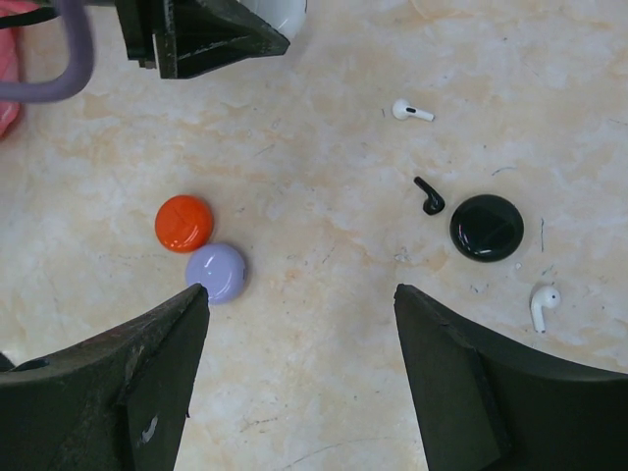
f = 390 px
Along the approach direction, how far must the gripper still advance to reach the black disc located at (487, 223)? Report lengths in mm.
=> ~100 millimeters
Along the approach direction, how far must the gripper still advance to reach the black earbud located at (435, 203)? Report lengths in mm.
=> ~123 millimeters
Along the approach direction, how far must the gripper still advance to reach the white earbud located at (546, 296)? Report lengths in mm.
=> ~58 millimeters
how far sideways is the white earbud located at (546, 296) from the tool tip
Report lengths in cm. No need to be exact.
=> right by 17 centimeters
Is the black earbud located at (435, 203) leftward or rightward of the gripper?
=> right
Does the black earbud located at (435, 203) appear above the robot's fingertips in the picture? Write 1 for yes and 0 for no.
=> 1
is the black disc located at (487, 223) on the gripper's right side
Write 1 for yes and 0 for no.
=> 1
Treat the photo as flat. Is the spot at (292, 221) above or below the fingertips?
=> above
